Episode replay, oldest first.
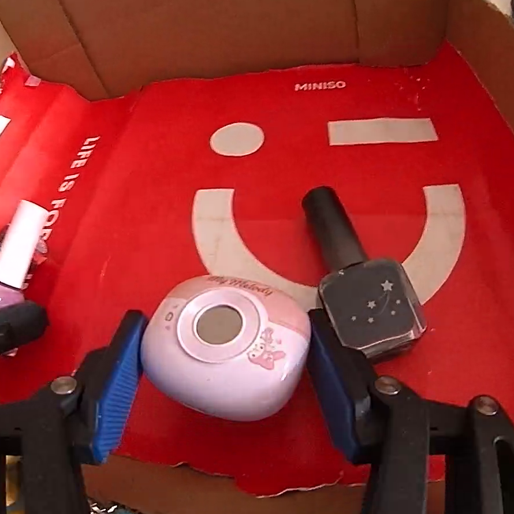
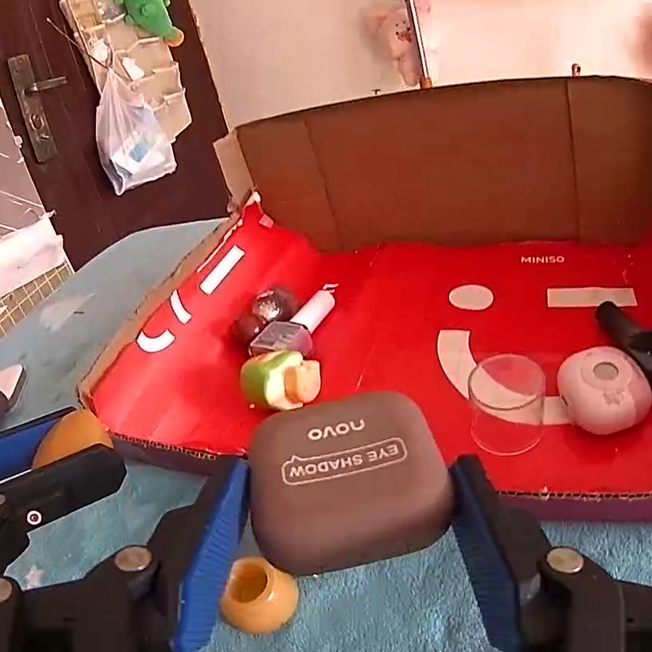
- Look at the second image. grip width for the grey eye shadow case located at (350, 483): 4.5 cm
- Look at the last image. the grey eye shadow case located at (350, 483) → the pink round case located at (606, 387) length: 16.9 cm
